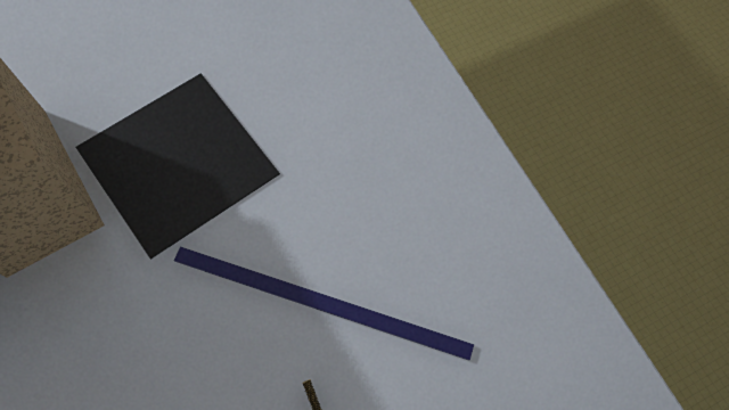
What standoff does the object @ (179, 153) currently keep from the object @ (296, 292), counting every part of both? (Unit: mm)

5

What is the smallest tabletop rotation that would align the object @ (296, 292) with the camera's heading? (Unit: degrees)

74

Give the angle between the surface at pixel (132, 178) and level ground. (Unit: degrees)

0

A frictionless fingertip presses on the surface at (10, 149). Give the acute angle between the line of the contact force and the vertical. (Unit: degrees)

0

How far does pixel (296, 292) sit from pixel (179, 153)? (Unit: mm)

131

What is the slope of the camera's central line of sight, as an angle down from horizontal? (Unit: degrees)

67

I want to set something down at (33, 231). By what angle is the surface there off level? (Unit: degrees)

90

